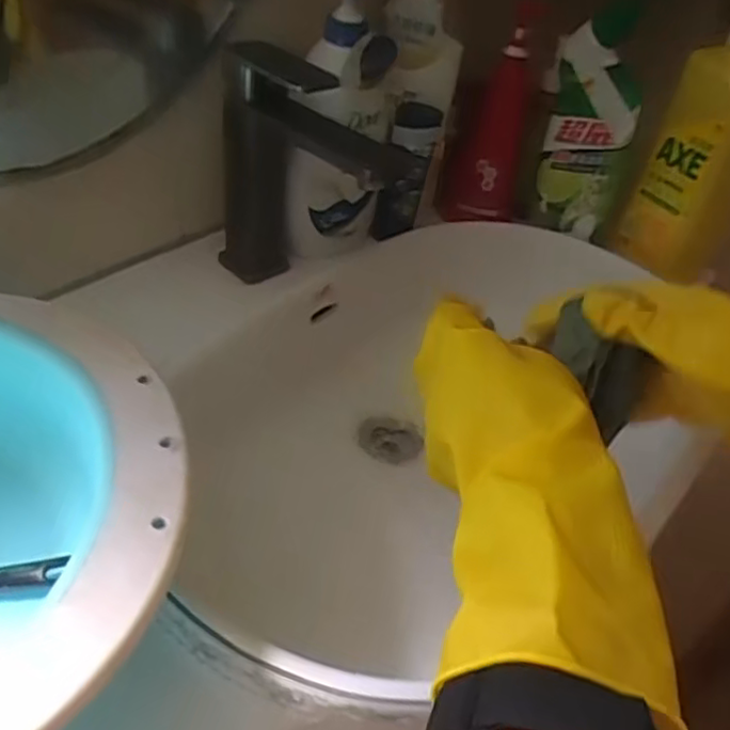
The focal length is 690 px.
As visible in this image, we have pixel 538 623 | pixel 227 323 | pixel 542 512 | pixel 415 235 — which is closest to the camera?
pixel 538 623

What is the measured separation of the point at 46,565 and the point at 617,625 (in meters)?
0.290

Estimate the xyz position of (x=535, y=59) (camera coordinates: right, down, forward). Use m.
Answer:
(0.160, -0.288, 0.652)

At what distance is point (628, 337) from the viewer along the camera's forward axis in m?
0.398

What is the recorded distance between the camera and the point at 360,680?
34.1cm

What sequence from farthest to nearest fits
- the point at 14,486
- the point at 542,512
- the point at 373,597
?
the point at 373,597
the point at 14,486
the point at 542,512

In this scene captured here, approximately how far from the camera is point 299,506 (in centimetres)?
55.1

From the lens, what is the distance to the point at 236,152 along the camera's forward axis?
54.9cm

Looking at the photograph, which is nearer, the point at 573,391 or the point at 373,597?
the point at 573,391

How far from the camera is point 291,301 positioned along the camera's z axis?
0.624 metres

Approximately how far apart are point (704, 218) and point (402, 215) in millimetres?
309

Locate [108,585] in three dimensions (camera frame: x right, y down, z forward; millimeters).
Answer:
(-110, 94, 297)

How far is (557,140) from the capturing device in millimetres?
683

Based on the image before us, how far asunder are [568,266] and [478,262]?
0.293ft

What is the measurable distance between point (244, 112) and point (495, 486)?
0.366m

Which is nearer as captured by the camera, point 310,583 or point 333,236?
point 310,583

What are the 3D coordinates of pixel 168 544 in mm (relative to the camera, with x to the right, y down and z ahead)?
(-90, 82, 315)

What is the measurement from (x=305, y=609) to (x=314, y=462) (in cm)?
11.5

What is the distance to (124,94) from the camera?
745 mm

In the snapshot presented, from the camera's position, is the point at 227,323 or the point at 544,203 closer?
the point at 227,323

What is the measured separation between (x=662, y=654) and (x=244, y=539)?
365mm

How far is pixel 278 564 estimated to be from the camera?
535 millimetres

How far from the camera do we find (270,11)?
1.865 ft
